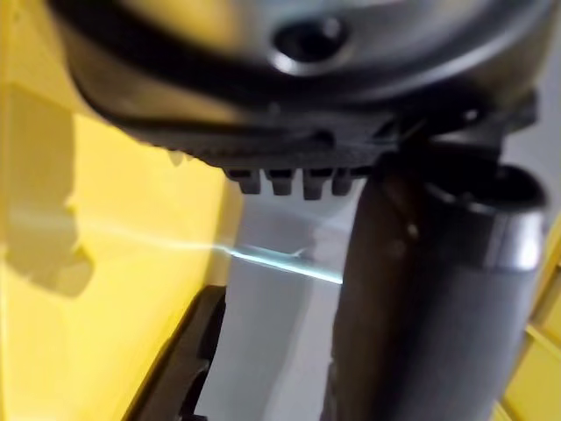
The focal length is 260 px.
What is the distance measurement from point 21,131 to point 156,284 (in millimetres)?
133

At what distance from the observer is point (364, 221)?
2.44 inches

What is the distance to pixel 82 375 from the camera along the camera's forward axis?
124mm

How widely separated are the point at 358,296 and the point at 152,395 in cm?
22.2

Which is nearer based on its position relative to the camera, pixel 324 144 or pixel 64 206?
pixel 324 144

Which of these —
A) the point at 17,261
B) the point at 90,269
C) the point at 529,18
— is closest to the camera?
the point at 529,18

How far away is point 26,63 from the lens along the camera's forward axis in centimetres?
6.5

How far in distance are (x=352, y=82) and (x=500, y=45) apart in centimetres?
2.4

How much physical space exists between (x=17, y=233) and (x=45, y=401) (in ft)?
0.252

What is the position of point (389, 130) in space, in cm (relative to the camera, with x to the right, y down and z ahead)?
(2.0, -1.9, 5.4)

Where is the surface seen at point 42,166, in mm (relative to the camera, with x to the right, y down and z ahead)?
(-78, -18, 82)

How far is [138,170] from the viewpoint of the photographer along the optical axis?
5.21 inches

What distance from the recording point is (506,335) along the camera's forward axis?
4.9cm

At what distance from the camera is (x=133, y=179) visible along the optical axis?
0.129m

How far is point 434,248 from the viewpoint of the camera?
0.047m

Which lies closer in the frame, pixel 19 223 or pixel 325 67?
pixel 325 67

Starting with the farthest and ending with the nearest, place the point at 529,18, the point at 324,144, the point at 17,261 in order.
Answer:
the point at 17,261, the point at 324,144, the point at 529,18

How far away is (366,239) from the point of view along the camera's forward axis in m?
0.061

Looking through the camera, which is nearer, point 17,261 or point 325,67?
point 325,67

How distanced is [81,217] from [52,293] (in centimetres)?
2.9

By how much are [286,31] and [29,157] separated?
0.279 feet

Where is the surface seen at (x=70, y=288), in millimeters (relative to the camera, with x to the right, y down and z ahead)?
(-86, 25, 102)

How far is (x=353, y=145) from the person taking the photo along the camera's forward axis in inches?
2.37
